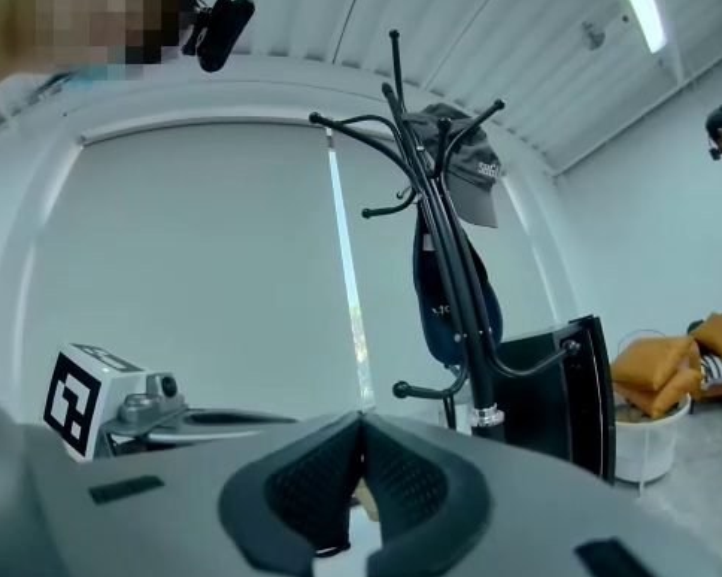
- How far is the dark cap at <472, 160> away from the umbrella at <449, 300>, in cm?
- Somewhere around 26.7 centimeters.
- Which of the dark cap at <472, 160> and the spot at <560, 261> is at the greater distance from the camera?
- The spot at <560, 261>, it's more distant.
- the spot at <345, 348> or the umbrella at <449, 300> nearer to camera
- The closer one is the umbrella at <449, 300>.
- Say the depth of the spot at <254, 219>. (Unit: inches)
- It's about 39.2 inches away.
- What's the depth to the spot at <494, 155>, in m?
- Estimated at 0.350 meters.
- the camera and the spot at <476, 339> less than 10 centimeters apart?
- no
